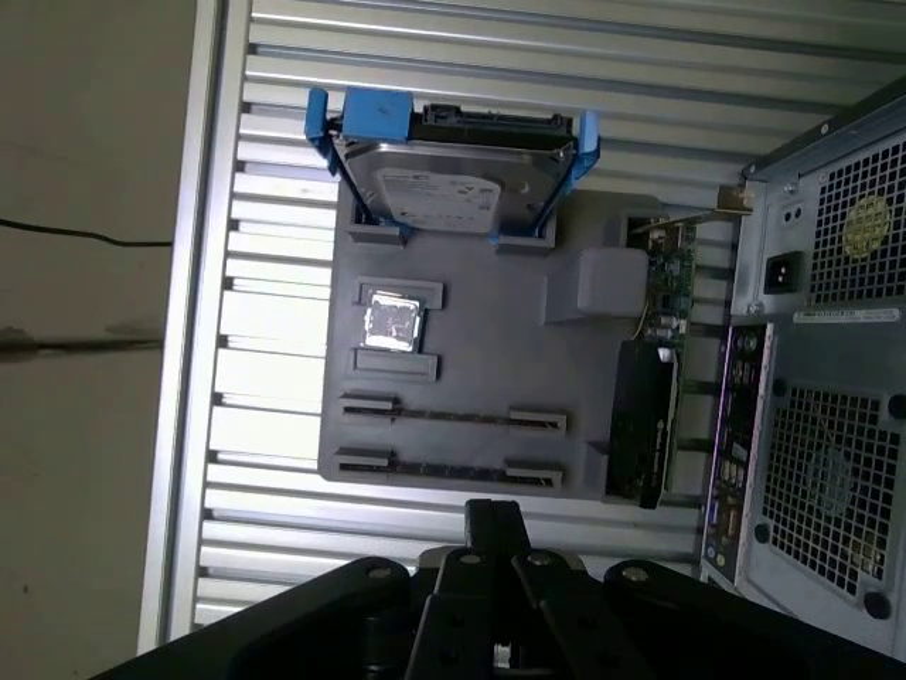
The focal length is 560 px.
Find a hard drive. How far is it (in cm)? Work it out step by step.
Position in the image: (442, 169)
Endpoints: (318, 151), (578, 179)
Size in pixels = √((578 - 318)² + (179 - 151)²) = 262 px
True size ≈ 11.5 cm
Distance = focal length × true size / size in pixels = 560 × 11.5 / 262 = 24.6 cm
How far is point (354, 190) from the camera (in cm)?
29.7
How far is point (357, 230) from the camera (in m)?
0.334
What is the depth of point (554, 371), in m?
0.372
